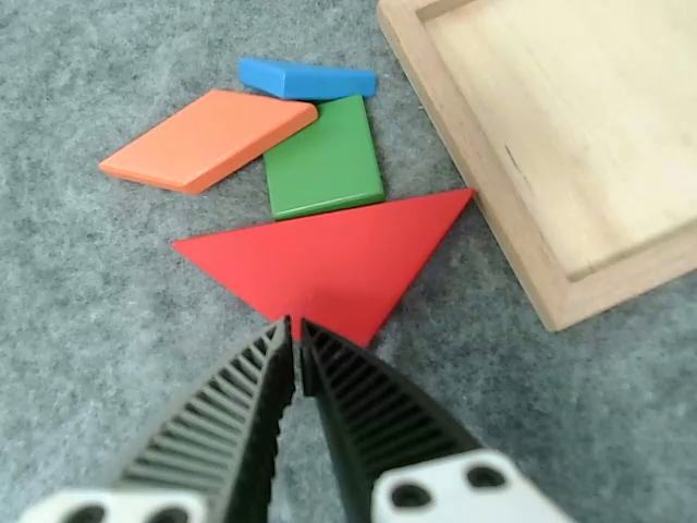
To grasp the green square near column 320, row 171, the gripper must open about 1.4 in.
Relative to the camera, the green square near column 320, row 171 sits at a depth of 6.3 in.
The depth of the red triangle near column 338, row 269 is 5.9 in.
